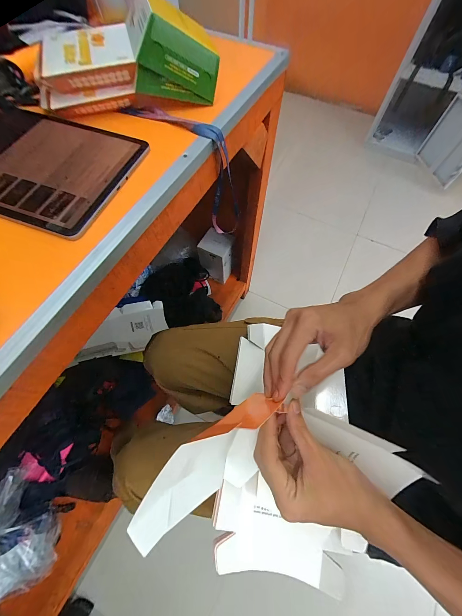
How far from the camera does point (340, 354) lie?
0.840 ft

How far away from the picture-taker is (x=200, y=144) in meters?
0.326

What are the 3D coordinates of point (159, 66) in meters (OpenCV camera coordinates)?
(-0.091, -0.306, 0.315)

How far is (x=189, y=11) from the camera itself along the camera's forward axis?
39.6 centimetres

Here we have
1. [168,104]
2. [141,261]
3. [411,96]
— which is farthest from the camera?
[411,96]

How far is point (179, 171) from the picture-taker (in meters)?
0.304

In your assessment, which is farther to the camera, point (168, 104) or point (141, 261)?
point (168, 104)

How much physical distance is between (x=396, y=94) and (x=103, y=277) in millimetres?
1810

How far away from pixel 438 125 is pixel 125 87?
1704 millimetres

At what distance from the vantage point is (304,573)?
0.302 metres

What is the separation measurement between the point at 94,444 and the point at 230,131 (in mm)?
878

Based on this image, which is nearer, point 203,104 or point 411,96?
point 203,104

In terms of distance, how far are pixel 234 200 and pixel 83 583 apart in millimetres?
1265

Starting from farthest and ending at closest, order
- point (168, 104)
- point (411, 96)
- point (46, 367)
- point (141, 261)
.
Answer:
point (411, 96)
point (168, 104)
point (141, 261)
point (46, 367)

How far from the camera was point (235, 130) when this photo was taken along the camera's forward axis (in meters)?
0.370

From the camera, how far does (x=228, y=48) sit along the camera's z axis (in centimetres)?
47.0

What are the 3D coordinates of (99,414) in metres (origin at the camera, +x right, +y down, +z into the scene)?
(-0.404, 0.328, 0.766)

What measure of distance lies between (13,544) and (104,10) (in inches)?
46.07

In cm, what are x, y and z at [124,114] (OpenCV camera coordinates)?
(-15.1, -27.3, 35.1)

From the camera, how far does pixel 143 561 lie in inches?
34.23

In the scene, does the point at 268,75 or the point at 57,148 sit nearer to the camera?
the point at 57,148

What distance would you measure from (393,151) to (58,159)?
1.821 meters

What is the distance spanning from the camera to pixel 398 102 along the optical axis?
1344 millimetres
